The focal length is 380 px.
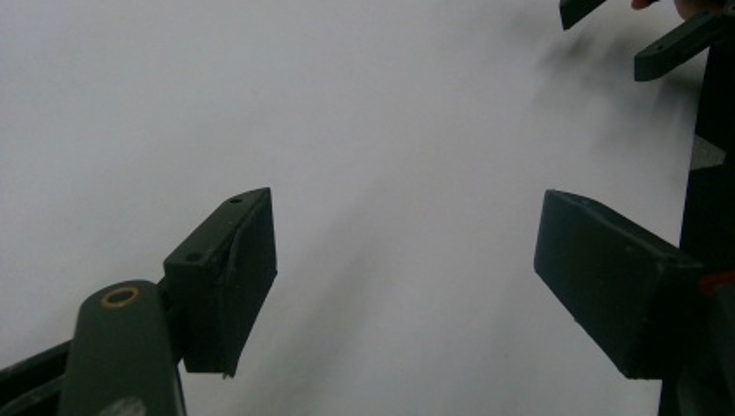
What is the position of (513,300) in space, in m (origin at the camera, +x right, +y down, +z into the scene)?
(0.070, 0.044, 0.179)

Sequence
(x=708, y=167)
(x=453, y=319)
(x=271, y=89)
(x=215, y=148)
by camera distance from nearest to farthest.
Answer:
1. (x=453, y=319)
2. (x=215, y=148)
3. (x=271, y=89)
4. (x=708, y=167)

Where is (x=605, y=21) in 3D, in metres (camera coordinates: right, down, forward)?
(0.216, -0.169, 0.338)

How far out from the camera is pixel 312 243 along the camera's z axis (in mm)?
174

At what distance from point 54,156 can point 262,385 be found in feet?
0.462

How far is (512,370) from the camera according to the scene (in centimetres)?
16.2

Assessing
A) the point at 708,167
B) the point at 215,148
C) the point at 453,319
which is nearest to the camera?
the point at 453,319

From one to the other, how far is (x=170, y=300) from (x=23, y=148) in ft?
0.537

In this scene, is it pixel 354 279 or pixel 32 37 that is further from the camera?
pixel 32 37

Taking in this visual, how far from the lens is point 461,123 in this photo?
0.771ft

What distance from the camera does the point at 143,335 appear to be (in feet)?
0.185

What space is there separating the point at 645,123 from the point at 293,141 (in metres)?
0.255

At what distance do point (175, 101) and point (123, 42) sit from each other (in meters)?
0.055

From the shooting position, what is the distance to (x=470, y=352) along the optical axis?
162mm

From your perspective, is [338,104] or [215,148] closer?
[215,148]

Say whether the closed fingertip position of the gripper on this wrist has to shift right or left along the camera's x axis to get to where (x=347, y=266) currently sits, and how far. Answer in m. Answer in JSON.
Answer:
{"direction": "left", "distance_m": 0.019}

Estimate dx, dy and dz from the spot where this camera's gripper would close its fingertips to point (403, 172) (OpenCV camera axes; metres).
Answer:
(0.009, -0.021, 0.094)

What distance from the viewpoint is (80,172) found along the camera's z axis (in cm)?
16.9

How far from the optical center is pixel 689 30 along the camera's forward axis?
20.6 centimetres

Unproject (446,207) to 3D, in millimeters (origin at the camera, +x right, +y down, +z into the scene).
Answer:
(42, -1, 199)

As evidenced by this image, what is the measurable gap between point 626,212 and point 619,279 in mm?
182

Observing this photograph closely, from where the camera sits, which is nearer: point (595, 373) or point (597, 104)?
point (595, 373)

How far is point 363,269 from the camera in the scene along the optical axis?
17.2 centimetres

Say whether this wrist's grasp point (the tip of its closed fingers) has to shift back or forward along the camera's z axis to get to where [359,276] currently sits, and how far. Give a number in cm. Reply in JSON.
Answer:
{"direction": "forward", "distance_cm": 5.8}

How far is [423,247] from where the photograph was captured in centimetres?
18.4

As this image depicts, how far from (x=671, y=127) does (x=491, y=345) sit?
238 mm

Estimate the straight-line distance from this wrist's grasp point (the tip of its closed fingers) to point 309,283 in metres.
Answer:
0.070
